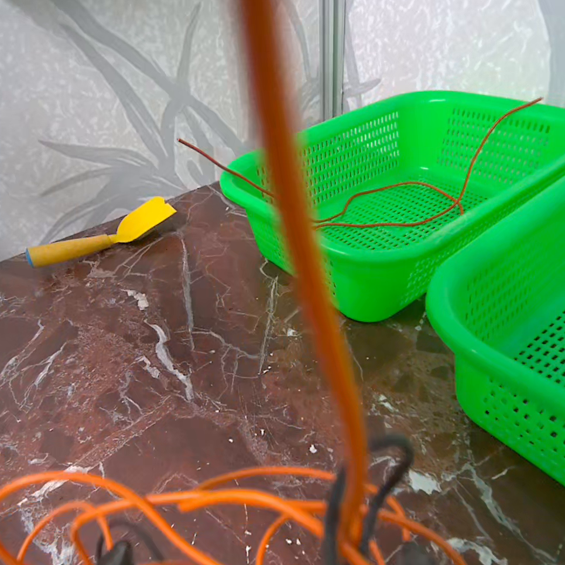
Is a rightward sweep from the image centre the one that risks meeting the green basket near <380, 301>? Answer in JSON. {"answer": "yes"}
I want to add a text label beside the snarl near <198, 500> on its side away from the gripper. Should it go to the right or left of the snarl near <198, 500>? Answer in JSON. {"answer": "left"}
